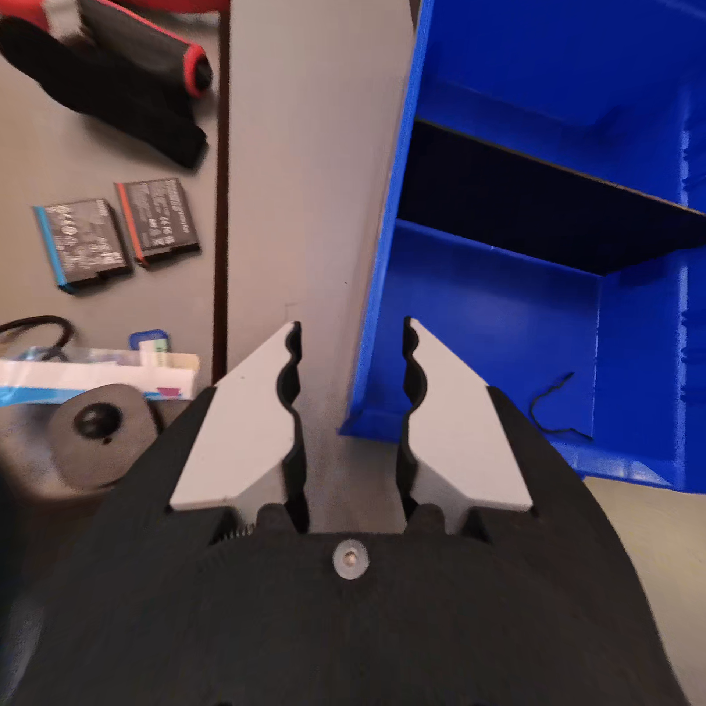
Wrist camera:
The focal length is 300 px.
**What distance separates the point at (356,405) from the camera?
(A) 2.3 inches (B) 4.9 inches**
B

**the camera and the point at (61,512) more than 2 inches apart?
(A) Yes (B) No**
A

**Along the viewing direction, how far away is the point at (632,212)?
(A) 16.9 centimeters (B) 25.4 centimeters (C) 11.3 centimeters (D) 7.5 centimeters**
A

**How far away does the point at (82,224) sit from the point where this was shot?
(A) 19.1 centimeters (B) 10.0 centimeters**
A

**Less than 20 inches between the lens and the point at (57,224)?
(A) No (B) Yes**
B

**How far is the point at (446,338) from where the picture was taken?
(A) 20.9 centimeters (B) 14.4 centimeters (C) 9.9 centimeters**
A

